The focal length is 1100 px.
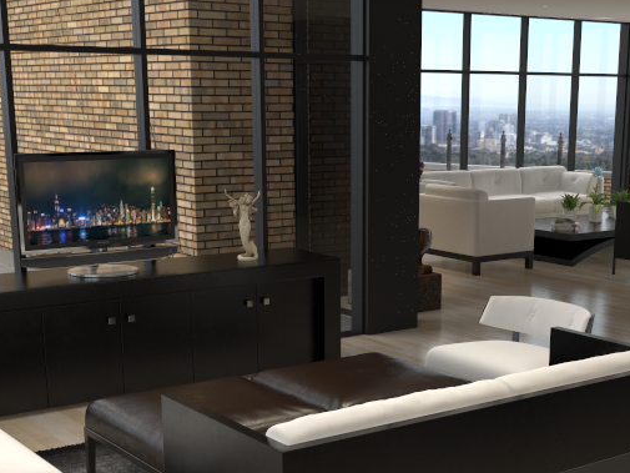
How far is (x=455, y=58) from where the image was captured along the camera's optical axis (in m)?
13.8

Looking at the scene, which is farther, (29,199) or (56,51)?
(56,51)

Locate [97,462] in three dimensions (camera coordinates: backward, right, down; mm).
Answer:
(-5436, -1073, 1115)

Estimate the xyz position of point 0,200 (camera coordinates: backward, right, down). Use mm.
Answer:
(-6812, -1868, -201)

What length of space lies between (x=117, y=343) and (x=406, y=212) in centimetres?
276

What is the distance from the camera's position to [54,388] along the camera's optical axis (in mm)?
6352

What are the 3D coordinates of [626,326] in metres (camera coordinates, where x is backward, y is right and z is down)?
(-8.62, 2.49, 0.71)

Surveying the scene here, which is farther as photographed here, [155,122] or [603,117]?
[603,117]

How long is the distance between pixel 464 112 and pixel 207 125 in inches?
276

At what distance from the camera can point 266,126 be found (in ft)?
25.5

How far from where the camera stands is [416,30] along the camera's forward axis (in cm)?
830

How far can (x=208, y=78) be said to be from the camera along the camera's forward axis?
296 inches

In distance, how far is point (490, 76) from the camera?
46.6ft

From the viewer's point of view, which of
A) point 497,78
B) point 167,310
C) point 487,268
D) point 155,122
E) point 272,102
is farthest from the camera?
point 497,78

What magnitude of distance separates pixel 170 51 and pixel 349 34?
4.76ft

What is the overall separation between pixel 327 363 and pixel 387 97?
3.21 meters

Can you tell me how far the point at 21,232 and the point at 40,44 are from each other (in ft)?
3.96

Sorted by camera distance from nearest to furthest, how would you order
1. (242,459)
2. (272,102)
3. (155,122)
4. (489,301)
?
(242,459) < (489,301) < (155,122) < (272,102)

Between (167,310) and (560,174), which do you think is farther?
(560,174)

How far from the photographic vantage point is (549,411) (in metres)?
3.94

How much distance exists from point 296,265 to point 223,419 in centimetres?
348

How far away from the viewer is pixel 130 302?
6.57 meters

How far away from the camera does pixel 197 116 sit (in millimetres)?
7488
